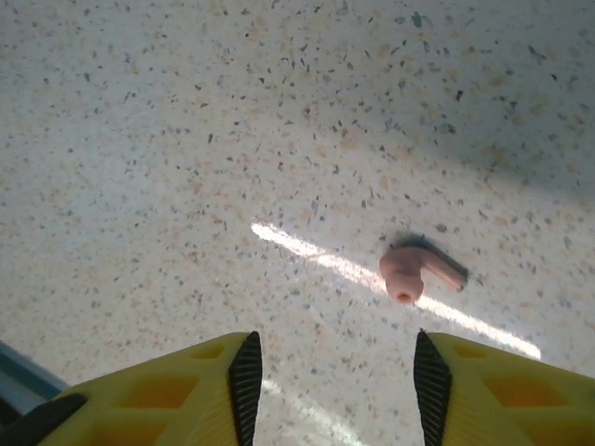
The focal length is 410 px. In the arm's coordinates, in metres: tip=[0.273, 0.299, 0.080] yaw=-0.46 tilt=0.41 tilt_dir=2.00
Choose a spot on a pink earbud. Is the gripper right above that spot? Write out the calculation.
Pink earbud: pixel (414, 272)
Where the gripper would land: (391, 261)
Error right in the image ≈ 0.008 m
Error up in the image ≈ -0.004 m
Image right, in the arm's axes = (cos(yaw), sin(yaw)) = (cos(-0.46), sin(-0.46)) = (0.896, -0.444)
Image up, in the arm's axes = (-sin(yaw), cos(yaw)) = (0.444, 0.896)
Move = error right × image right + error up × image up = 0.008 × (0.896, -0.444) + (-0.004) × (0.444, 0.896) = (0.005, -0.007) m
New position = tip + move = (0.273, 0.299) + (0.005, -0.007) = (0.278, 0.292) m
Distance to move = √(0.005² + (-0.007)²) = 0.009 m
Lined up (within 0.02 m)? 0.009 < 0.02, so yes
